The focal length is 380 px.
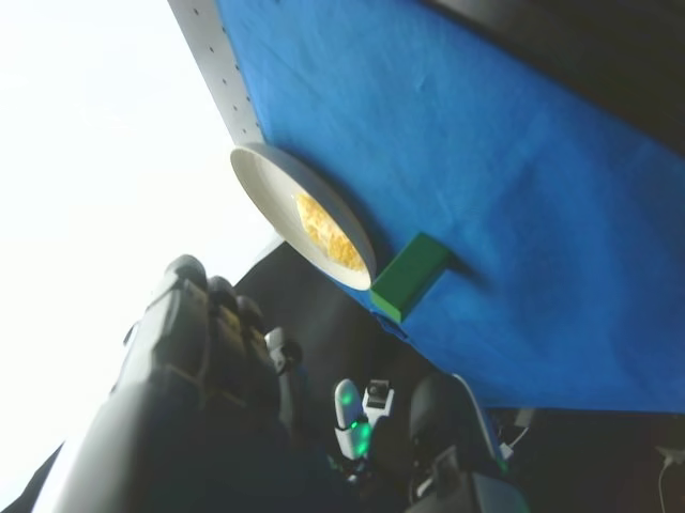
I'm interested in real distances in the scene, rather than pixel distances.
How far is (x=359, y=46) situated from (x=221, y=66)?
0.591ft

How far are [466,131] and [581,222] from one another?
6.2cm

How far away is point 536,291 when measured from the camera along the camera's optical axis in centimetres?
21.7

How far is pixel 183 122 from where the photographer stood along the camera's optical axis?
1.264ft

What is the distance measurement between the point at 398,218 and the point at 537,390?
0.215m

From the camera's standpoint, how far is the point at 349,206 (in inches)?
12.20

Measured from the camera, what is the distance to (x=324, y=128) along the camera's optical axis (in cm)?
24.4

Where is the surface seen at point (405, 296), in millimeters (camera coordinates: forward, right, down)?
(252, 36, 4)

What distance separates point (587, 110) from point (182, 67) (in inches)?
14.09

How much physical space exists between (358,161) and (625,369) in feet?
0.682

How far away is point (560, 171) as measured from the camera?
139mm

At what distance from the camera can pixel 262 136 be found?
1.090ft

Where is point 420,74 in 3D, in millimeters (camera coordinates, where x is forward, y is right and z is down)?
(149, 28, -89)

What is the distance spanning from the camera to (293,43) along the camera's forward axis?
19.2cm

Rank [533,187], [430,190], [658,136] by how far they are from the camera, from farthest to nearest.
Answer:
[430,190] → [533,187] → [658,136]

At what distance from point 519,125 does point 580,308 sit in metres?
0.113

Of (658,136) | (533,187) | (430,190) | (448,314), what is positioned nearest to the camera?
(658,136)

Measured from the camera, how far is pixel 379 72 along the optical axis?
165mm

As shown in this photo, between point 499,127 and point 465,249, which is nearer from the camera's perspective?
point 499,127

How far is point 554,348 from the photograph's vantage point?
0.253 metres

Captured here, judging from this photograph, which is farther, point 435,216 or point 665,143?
point 435,216

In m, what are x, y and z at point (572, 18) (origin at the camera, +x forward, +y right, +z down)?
(0.103, 0.064, -0.079)

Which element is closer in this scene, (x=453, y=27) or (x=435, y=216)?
(x=453, y=27)
